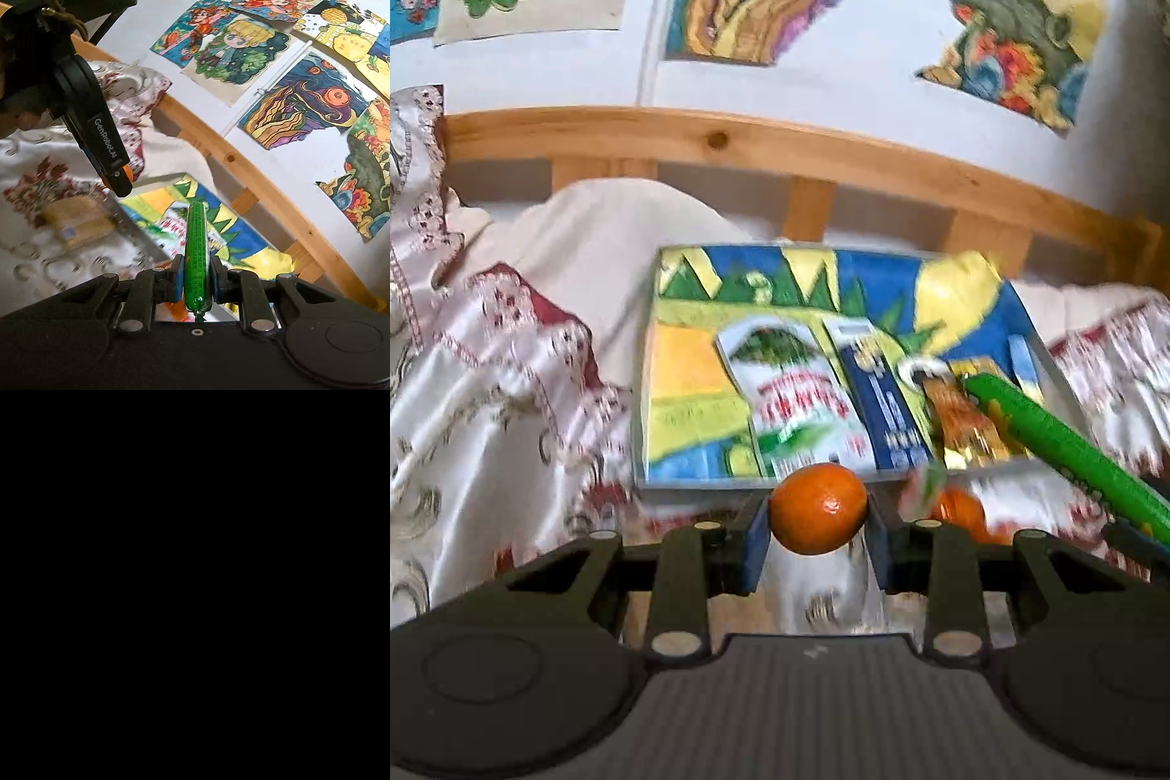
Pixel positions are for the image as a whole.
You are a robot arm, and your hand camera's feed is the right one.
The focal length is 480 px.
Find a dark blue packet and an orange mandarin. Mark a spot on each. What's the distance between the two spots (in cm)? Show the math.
Dark blue packet: at (878, 393), depth ≈ 37.3 cm
Orange mandarin: at (817, 510), depth ≈ 13.5 cm
Gap in the image plane ≈ 5.8 cm
Depth gap = 37.3 − 13.5 = 23.8 cm
Straight-line distance = √(gap in the image plane² + depth gap²) = √(5.8² + 23.8²) = 24.5 cm
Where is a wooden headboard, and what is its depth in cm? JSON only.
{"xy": [749, 141], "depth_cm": 43.4}
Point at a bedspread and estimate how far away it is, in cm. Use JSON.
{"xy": [459, 406], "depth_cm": 23.5}
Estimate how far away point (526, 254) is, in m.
0.33
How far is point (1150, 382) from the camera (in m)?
0.41
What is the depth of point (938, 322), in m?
0.47
